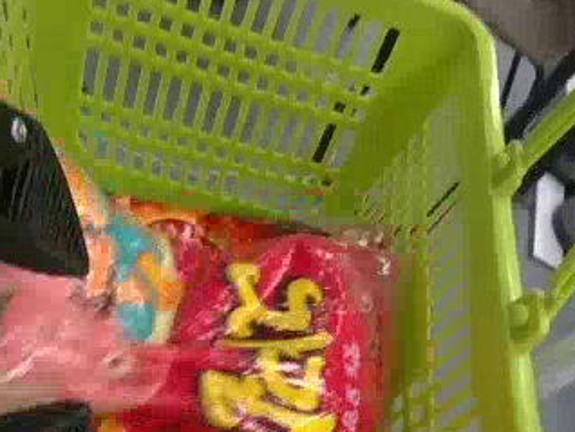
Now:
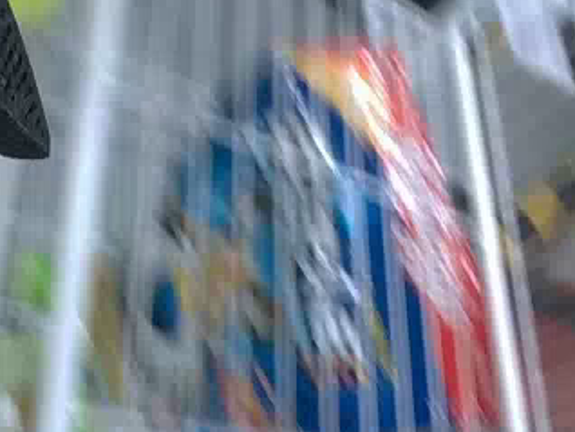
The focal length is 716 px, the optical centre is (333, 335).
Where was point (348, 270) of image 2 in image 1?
out of view
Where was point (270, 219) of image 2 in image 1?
out of view
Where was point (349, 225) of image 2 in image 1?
out of view
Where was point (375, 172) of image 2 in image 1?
out of view
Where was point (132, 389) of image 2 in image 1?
out of view
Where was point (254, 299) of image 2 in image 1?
out of view
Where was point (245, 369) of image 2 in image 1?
out of view
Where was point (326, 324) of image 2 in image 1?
out of view
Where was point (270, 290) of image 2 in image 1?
out of view
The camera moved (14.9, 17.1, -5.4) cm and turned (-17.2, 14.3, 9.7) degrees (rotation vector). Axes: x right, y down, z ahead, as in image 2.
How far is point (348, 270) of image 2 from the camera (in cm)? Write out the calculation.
Same point in image 1: out of view, so can't triangulate
Depth ≈ 43.1 cm
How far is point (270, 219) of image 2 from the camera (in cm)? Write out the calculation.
Same point in image 1: out of view, so can't triangulate
Depth ≈ 44.8 cm
